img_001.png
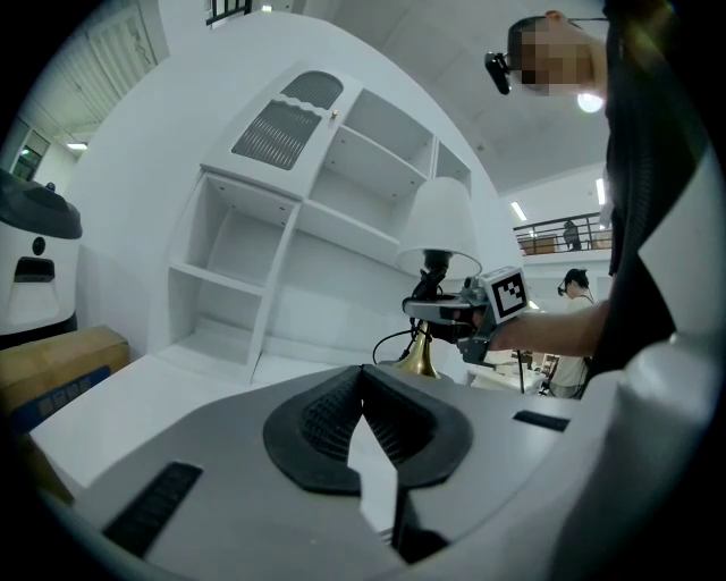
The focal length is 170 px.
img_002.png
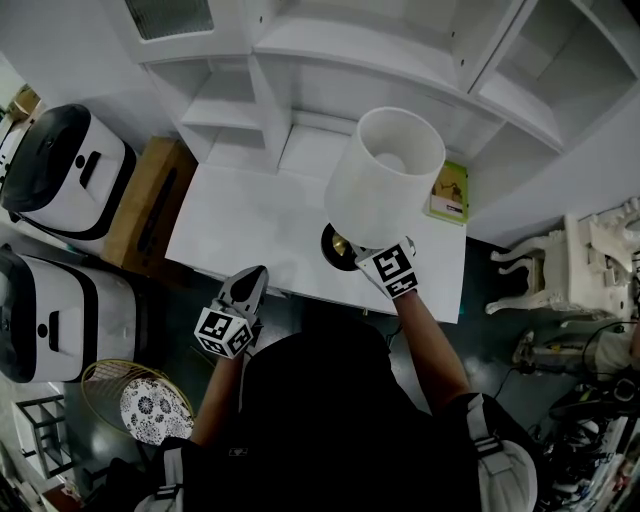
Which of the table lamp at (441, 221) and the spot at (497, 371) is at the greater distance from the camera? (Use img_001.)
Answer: The spot at (497, 371).
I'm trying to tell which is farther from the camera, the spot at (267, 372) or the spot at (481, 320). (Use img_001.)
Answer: The spot at (267, 372).
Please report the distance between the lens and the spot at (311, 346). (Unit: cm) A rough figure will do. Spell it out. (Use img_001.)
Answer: Sixty-three centimetres.
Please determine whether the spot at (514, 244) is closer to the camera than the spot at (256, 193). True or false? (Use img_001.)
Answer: False.
